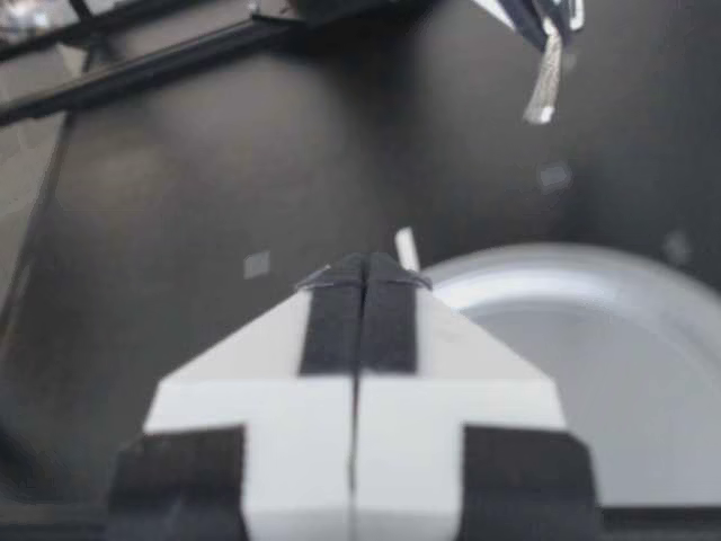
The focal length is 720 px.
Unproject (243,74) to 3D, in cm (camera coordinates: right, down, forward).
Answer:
(-11.4, -20.8, 72.3)

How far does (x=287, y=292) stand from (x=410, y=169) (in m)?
0.14

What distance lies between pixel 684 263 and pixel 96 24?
78.8cm

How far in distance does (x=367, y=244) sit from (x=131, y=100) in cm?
38.8

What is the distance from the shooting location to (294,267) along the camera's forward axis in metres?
0.51

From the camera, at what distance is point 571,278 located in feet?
1.39

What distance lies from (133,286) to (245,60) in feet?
1.02

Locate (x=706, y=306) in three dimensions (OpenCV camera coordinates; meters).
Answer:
(0.188, 0.014, 0.384)

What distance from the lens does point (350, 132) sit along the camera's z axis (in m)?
0.60

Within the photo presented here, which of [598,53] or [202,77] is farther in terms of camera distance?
[202,77]

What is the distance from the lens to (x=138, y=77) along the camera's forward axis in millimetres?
780

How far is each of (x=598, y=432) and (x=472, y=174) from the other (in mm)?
226

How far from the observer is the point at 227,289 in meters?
0.51

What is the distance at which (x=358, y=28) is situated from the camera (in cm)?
72.0

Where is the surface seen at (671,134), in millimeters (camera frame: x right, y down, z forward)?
(216, -100, 491)

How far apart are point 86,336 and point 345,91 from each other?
1.011 ft

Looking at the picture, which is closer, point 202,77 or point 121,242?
point 121,242

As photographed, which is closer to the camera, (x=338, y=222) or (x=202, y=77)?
(x=338, y=222)

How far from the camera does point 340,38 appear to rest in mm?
716

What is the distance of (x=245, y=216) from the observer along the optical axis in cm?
56.6

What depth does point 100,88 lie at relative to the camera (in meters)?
0.78
